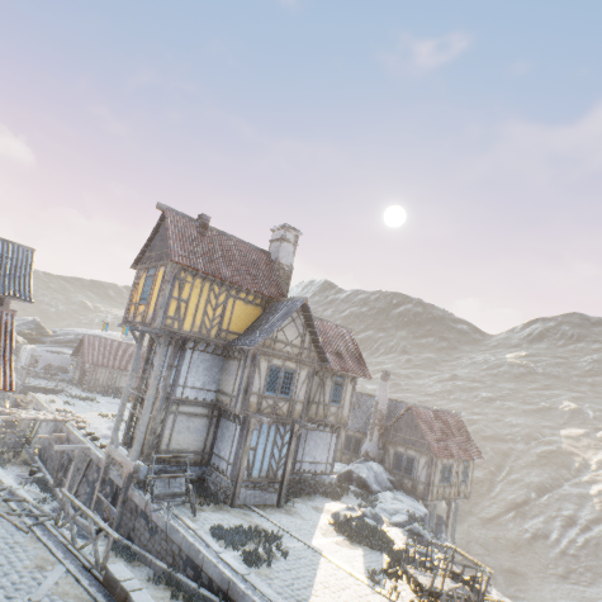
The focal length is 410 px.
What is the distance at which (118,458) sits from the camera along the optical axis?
18.4 m

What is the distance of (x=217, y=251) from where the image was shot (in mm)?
20632

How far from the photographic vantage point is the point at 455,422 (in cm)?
3324

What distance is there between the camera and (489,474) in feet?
183

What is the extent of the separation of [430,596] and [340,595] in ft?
11.6

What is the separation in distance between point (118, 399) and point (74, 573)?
114 feet

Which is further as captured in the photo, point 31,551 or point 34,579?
point 31,551

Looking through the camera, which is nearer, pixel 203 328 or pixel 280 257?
pixel 203 328

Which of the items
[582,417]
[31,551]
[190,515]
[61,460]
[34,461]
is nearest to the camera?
[31,551]

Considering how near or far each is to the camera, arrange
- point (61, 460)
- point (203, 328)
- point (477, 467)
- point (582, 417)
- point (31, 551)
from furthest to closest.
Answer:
point (582, 417), point (477, 467), point (61, 460), point (203, 328), point (31, 551)

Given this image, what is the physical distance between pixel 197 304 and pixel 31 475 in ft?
56.3

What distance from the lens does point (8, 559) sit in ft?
33.0

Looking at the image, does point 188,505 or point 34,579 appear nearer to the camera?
point 34,579

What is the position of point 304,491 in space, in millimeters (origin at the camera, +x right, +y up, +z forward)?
(121, -10582, 22612)

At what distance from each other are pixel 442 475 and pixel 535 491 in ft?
104

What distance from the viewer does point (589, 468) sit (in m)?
57.7

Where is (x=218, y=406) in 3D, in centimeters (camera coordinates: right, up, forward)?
(-414, -520, 1979)

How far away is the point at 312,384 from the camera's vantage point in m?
21.1

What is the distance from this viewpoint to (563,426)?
235 feet

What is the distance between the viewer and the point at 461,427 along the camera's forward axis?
3360 cm

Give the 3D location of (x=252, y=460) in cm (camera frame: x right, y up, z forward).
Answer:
(-233, -752, 1896)

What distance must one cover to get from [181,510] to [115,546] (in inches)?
128

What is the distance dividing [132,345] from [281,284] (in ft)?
106
